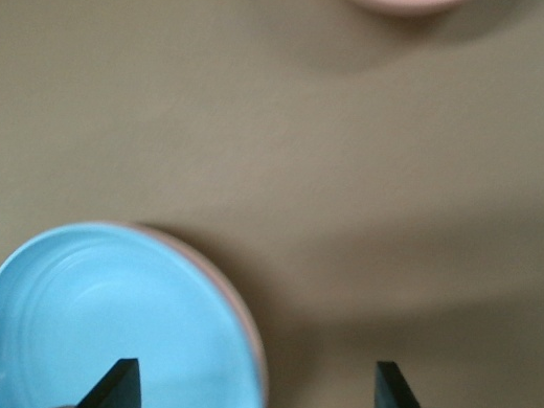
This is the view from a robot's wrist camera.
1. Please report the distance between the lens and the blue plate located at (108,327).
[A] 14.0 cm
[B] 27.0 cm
[B] 27.0 cm
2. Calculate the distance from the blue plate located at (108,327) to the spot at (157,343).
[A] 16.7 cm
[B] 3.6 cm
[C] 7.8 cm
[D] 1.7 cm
[B] 3.6 cm
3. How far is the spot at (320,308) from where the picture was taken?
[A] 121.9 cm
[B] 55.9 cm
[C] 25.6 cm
[C] 25.6 cm
